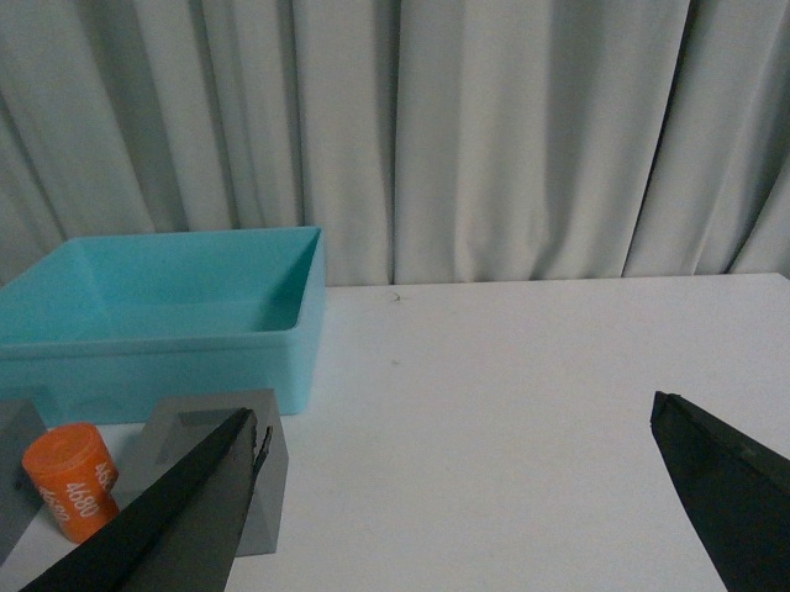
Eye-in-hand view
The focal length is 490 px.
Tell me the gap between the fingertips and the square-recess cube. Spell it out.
Twenty-eight centimetres.

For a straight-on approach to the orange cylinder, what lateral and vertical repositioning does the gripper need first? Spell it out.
Left twenty-three centimetres; down twenty centimetres.

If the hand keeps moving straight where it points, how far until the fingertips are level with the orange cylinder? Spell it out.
Fifteen centimetres.

